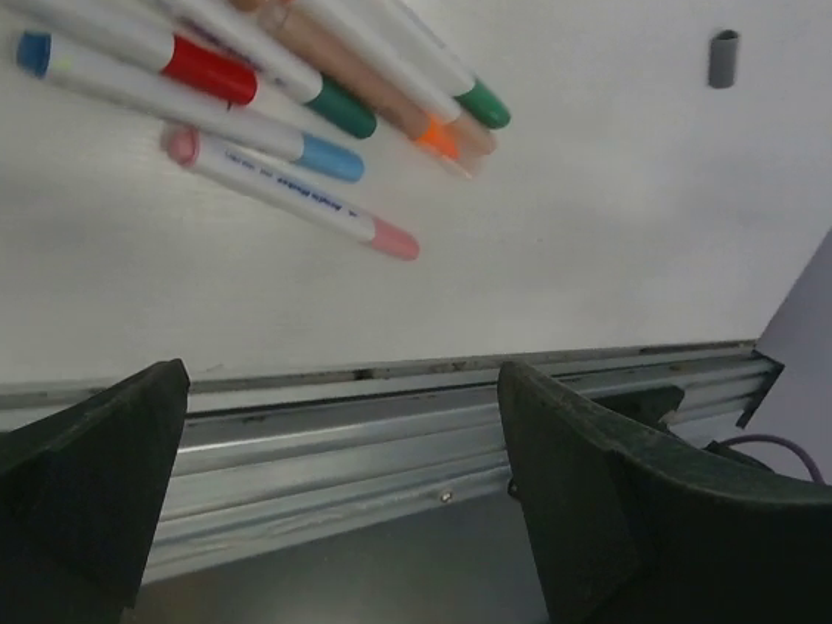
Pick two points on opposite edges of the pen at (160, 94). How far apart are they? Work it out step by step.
Physical size ≈ 12.2 cm
Endpoints: (17, 46), (361, 162)
Size in the image = √((361 − 17)² + (162 − 46)²) = 363 px
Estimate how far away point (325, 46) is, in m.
0.202
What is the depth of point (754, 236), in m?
0.472
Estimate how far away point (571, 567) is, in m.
0.103
